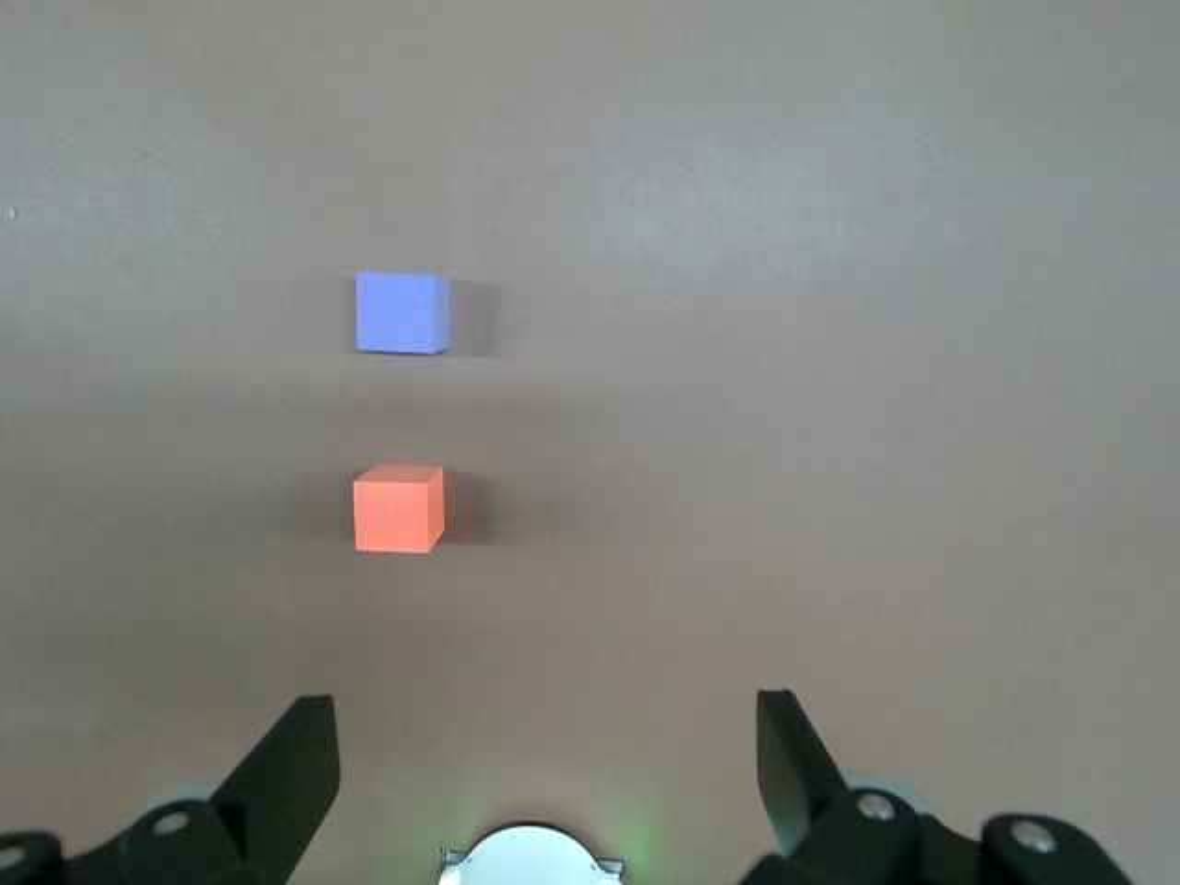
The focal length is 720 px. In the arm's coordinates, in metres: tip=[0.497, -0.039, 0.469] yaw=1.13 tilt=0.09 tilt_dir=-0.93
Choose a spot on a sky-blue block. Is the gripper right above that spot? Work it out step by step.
Sky-blue block: pixel (402, 308)
Spot straight below the gripper: (600, 406)
Error right in the picture ~ -0.151 m
Error up in the picture ~ 0.087 m
Picture right, in the arm's axes = (cos(yaw), sin(yaw)) = (cos(1.13), sin(1.13)) = (0.427, 0.904)
Picture up, in the arm's axes = (-sin(yaw), cos(yaw)) = (-0.904, 0.427)
Move = error right * picture right + error up * picture up = -0.151 * (0.427, 0.904) + 0.087 * (-0.904, 0.427) = (-0.143, -0.099) m
Target = tip + move = (0.497, -0.039) + (-0.143, -0.099) = (0.354, -0.138) m
Length of the move = sqrt((-0.143)**2 + (-0.099)**2) = 0.174 m
Lined up (within 0.02 m)? 0.174 >= 0.02, so no
